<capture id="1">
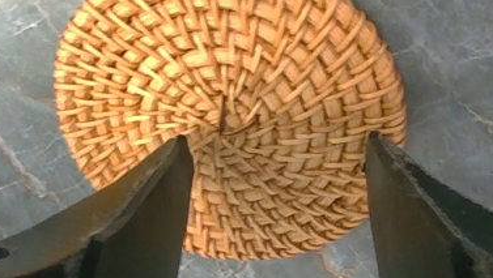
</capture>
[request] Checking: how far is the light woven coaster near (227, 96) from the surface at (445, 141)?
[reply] 62 mm
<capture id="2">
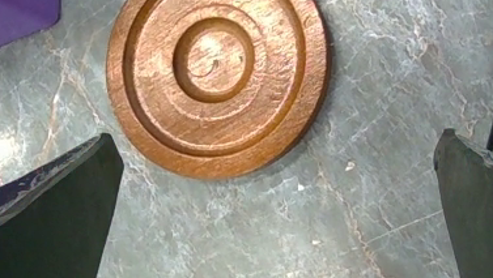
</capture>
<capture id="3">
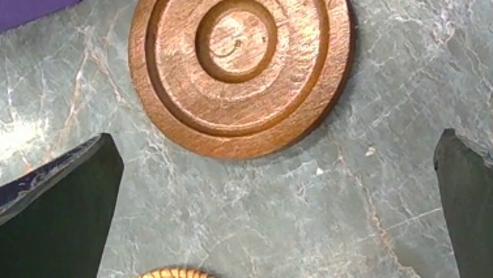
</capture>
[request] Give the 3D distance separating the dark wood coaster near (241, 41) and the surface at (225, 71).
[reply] 16 mm
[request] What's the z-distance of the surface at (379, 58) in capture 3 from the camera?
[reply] 244 mm
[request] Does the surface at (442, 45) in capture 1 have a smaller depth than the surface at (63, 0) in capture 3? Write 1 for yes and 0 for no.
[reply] 1
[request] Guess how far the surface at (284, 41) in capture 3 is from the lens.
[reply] 251 mm
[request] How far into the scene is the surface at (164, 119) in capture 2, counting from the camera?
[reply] 271 mm
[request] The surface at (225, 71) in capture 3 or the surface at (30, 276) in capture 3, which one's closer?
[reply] The surface at (30, 276) in capture 3
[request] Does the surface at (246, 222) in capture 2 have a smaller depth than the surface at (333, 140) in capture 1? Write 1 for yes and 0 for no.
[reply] 0
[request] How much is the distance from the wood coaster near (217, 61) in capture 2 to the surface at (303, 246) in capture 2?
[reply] 93 mm
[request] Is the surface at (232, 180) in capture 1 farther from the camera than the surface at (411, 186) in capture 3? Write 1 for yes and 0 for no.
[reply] 0
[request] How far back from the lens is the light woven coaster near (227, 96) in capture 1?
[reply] 148 mm
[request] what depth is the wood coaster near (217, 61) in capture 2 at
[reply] 266 mm
